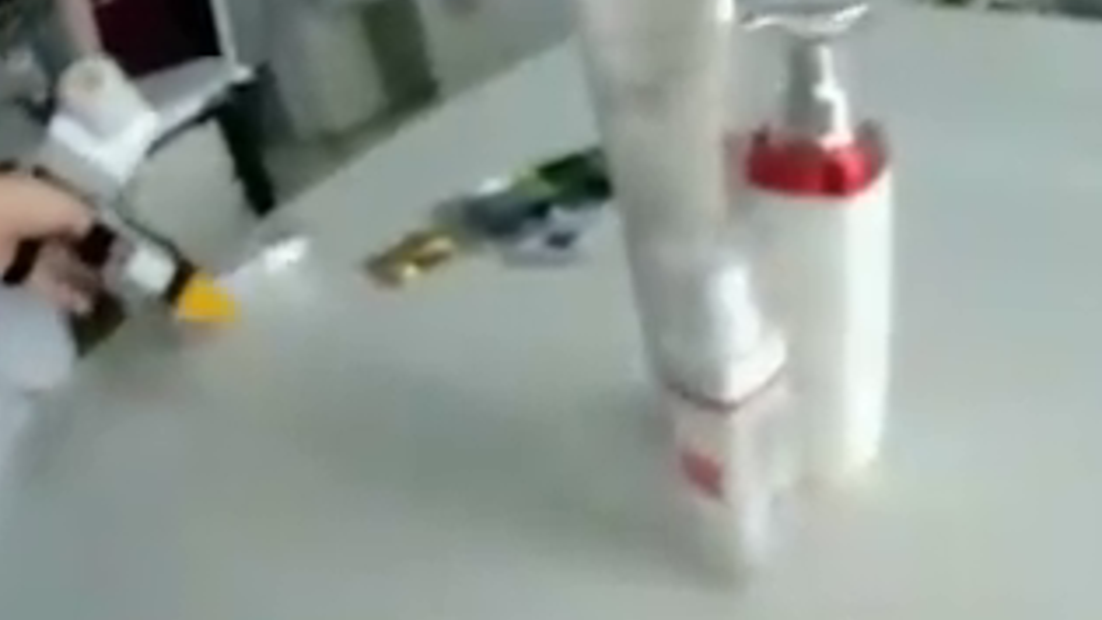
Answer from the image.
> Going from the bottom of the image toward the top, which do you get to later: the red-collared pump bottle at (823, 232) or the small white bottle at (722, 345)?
The red-collared pump bottle.
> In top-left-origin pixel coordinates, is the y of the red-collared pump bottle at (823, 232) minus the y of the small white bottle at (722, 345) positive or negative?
Negative.
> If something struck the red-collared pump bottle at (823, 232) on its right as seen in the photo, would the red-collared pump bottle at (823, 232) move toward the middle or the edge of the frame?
The middle.
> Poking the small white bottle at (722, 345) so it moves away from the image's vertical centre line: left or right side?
Left.
